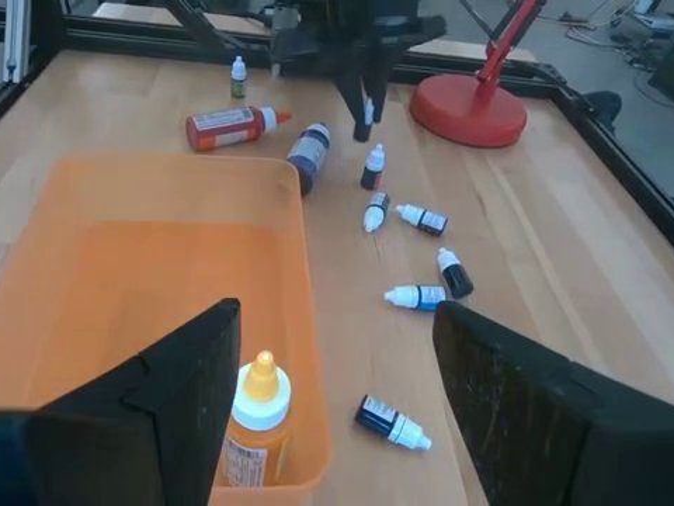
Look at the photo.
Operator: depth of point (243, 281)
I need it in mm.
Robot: It's about 364mm away.
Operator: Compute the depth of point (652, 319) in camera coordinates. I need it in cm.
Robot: Close to 41.4cm.
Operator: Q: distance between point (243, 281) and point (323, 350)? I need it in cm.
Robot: Around 8.7cm, point to point.
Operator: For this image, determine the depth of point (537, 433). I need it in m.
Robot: It's about 0.073m away.
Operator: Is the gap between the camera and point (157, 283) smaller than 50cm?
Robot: yes
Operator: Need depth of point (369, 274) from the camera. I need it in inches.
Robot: I'd estimate 15.5in.
